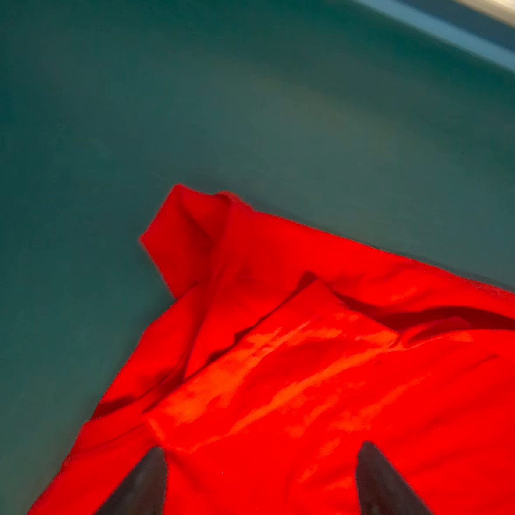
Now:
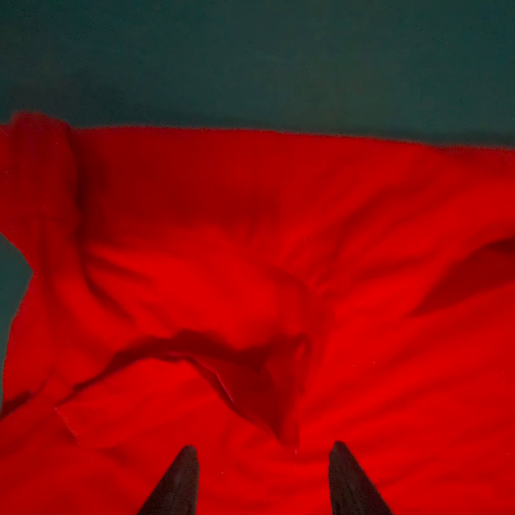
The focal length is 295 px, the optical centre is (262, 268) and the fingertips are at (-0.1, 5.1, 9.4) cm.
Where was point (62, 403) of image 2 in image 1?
[151, 407]
